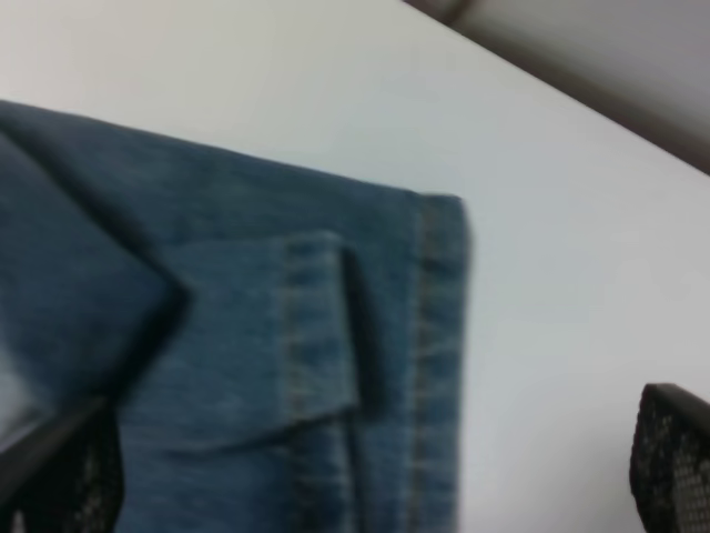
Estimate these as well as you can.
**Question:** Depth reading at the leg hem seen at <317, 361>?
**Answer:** 7.9 inches

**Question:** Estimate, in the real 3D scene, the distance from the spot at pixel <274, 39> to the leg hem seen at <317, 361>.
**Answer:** 3.9 inches

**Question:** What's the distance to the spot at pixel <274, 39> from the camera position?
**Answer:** 8.1 inches

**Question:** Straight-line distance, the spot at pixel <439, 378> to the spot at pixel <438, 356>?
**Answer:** 0.3 inches

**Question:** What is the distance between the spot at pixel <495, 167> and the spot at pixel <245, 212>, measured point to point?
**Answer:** 3.3 inches

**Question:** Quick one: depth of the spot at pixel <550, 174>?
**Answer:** 8.8 inches

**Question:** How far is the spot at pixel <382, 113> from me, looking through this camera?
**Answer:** 8.4 inches

